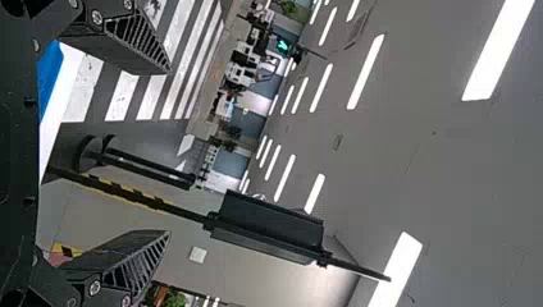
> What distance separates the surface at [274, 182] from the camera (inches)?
297.4
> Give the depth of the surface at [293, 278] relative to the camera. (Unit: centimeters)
257.2
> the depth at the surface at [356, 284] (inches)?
104.9
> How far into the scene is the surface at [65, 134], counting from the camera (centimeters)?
190.2
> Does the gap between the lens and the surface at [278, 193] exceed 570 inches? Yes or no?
No.
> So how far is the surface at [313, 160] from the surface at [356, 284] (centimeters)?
287.8
